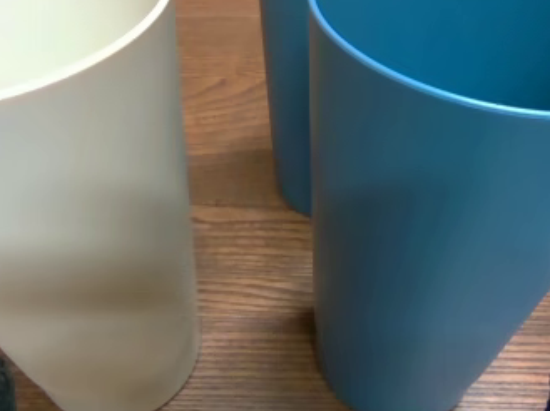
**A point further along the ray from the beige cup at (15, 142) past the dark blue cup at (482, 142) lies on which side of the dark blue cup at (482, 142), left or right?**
right

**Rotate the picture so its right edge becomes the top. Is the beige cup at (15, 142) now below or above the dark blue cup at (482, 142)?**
below

